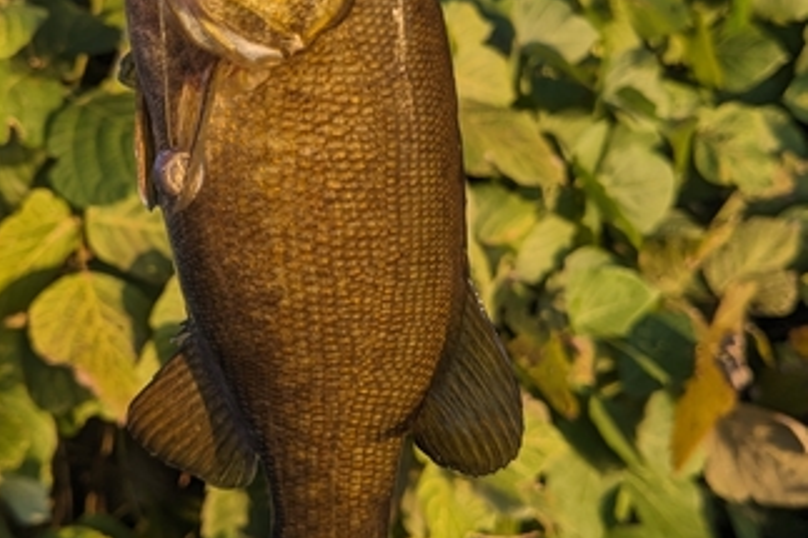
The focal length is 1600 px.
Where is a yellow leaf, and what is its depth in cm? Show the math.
Location: (714, 374)
Edge pixels: (679, 469), (746, 281)
Apparent size = sqrt((746 - 679)**2 + (469 - 281)**2) = 200 px
Real size ~ 7.0 cm
Distance = focal length * real size / apparent size = 1600 * 7.0 / 200 = 56.0 cm
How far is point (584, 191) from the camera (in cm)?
59.0
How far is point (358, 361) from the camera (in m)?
0.407
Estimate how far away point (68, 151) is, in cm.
52.1
